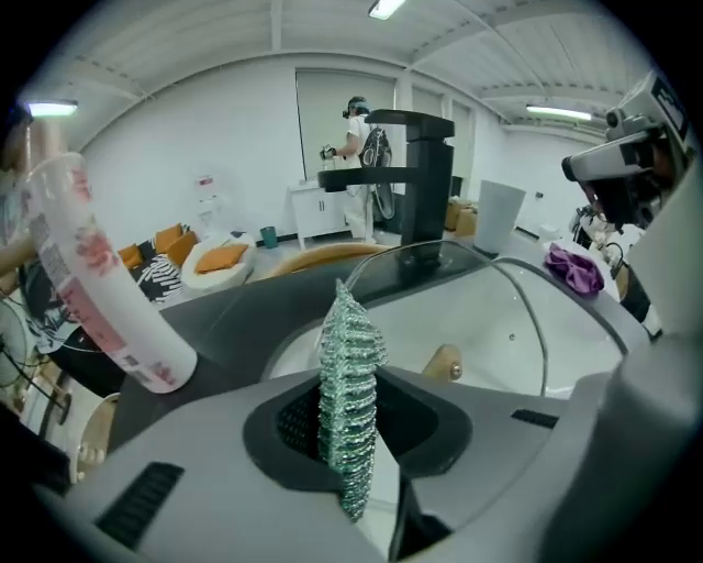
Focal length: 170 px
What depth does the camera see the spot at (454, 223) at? 2539 mm
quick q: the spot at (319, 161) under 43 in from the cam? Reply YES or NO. NO
